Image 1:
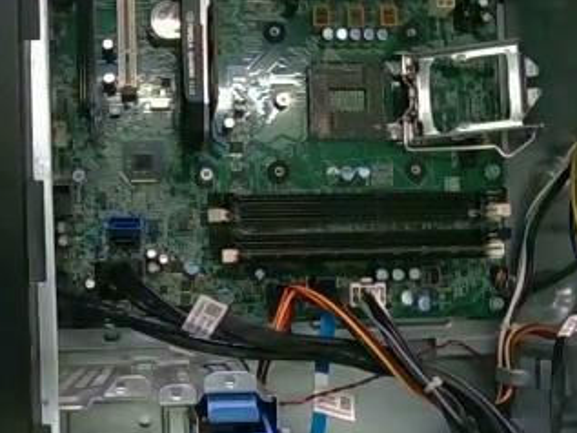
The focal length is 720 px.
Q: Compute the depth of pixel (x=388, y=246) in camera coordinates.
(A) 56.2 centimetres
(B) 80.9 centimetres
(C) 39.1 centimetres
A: C
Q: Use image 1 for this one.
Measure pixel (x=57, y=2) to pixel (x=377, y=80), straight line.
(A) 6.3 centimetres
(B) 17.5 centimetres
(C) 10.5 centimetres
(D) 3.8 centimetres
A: B
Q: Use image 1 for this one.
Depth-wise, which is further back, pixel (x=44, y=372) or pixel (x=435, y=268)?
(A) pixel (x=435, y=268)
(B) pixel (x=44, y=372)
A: A
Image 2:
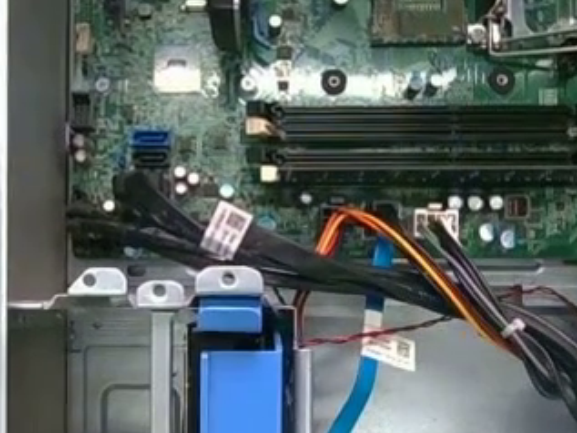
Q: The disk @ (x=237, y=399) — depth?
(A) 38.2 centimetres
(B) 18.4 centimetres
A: B
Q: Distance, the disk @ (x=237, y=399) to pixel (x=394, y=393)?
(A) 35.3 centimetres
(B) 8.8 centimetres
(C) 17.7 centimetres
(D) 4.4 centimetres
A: C
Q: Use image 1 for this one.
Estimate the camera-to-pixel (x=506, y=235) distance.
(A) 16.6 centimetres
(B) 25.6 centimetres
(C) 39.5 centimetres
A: C
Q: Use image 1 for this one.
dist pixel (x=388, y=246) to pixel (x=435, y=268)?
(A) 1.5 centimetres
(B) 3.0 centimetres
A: B
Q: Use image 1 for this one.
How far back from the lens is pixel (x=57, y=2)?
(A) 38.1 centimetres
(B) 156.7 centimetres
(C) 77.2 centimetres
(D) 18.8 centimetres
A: A
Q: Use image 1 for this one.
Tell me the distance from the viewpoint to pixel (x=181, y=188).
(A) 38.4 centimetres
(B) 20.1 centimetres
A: A
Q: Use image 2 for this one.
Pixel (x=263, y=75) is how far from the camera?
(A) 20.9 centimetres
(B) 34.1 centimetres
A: B
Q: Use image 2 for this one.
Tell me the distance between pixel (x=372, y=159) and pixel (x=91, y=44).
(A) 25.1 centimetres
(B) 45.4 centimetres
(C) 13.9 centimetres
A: C
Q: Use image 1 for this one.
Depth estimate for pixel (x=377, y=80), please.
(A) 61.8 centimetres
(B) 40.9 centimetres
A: B
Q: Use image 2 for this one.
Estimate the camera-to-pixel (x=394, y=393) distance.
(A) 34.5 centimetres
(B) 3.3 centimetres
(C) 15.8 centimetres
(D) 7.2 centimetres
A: A
